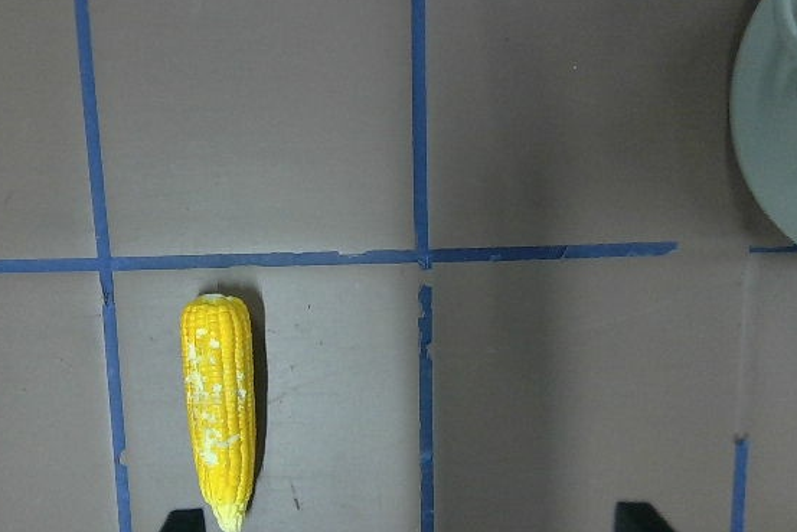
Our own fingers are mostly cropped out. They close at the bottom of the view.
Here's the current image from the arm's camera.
[INFO] lateral correction for the corn at [221, 415]: left
[INFO] forward gap from the jaw tips along the gripper's pointing direction to the corn at [221, 415]: 29.8 centimeters
